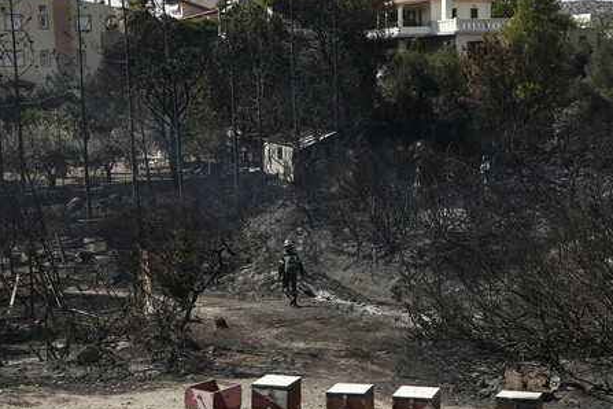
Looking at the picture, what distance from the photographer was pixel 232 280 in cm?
2857

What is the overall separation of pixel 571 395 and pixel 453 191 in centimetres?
1502

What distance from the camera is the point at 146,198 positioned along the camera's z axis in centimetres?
3844

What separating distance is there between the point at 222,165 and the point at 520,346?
27394 mm

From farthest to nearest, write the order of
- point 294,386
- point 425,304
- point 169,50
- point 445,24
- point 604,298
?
point 445,24 → point 169,50 → point 425,304 → point 604,298 → point 294,386

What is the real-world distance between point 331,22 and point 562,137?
9.80 m

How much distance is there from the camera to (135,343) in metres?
20.8

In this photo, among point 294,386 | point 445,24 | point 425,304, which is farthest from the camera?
point 445,24

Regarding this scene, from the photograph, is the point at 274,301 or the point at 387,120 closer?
the point at 274,301

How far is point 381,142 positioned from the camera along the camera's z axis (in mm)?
41063

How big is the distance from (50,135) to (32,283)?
26.5 meters

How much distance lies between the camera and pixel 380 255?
29.8 meters

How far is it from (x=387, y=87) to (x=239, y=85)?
577 centimetres

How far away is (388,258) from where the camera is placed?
29602 mm

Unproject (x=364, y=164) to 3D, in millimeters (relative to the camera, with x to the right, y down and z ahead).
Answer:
(1714, -1204, 33596)

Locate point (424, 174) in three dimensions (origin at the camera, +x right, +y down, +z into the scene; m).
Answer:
(3.44, -0.86, 32.98)

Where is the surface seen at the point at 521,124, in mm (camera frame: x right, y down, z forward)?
(7289, -2716, 38240)

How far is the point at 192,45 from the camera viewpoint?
4949 cm

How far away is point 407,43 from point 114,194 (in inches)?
812

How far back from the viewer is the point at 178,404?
17153 mm

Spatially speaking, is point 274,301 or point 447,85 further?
point 447,85

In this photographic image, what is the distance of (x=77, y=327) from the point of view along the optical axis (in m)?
21.6

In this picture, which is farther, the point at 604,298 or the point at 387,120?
the point at 387,120
